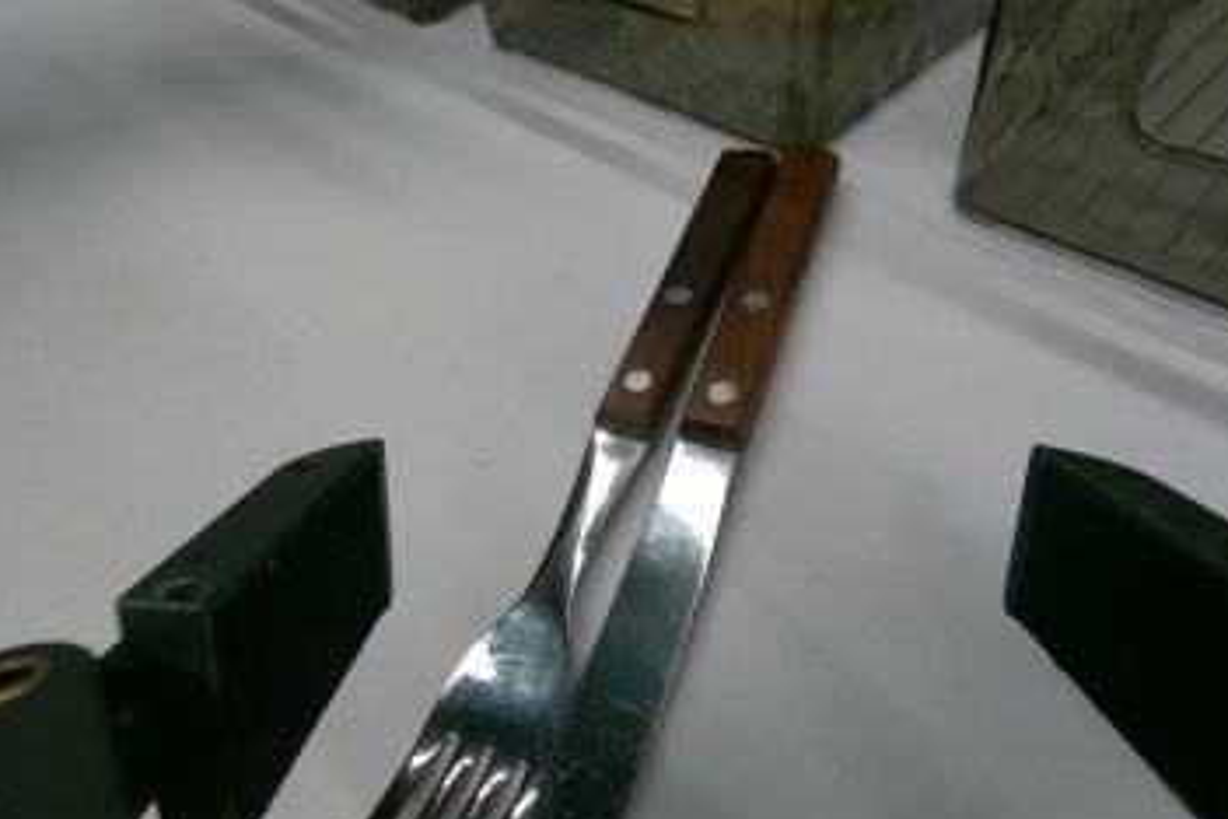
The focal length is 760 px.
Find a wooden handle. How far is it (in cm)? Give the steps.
Position in the image: (697, 274)
Edge pixels: (663, 281), (717, 307)
Span in pixels = √((717 - 663)² + (307 - 281)²) = 60 px
Actual span ≈ 1.4 cm
Distance = focal length × actual span / span in pixels = 760 × 1.4 / 60 = 17.7 cm
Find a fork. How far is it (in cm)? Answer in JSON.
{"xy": [495, 715], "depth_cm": 12.7}
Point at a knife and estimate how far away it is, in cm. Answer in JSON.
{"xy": [575, 803], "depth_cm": 11.6}
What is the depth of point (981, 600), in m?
0.130
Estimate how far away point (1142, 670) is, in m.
0.075
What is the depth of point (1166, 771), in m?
0.072
